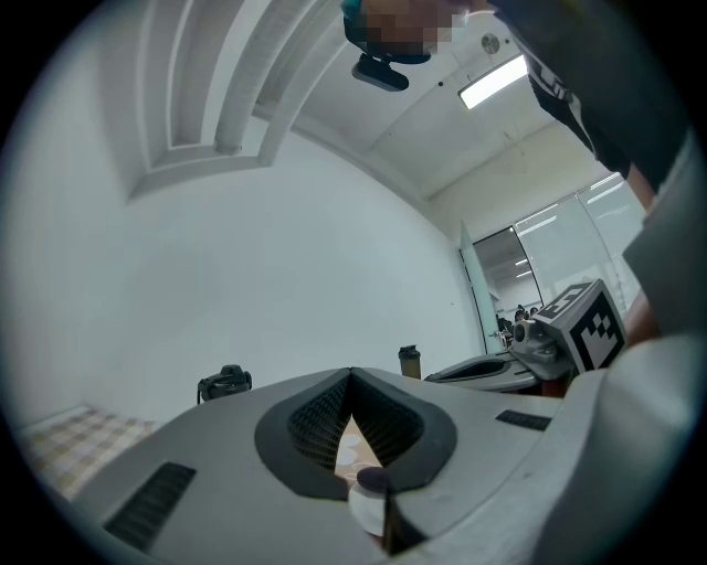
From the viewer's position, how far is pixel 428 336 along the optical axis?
105.1 cm

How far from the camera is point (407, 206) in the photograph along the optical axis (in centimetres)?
152.7

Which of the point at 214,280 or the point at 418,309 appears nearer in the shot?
the point at 214,280

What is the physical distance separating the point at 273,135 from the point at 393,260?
962 mm

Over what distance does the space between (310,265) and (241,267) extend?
0.273m

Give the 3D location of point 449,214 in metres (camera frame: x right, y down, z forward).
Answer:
(1.535, -1.099, 2.377)

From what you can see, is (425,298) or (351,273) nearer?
(351,273)

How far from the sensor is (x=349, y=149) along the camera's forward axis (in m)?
1.460

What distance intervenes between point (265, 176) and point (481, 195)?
2.874 m

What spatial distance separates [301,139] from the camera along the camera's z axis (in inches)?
36.29

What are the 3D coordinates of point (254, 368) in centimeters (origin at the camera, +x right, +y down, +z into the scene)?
(-31.2, 27.0, 44.4)

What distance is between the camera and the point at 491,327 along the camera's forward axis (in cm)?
164.8

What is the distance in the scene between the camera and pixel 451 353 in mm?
1188

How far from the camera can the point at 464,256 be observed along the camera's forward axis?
2024 millimetres

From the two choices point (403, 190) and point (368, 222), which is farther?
point (403, 190)

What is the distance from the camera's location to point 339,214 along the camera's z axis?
0.898 metres

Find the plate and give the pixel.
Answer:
(369, 510)

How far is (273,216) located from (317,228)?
0.212 m
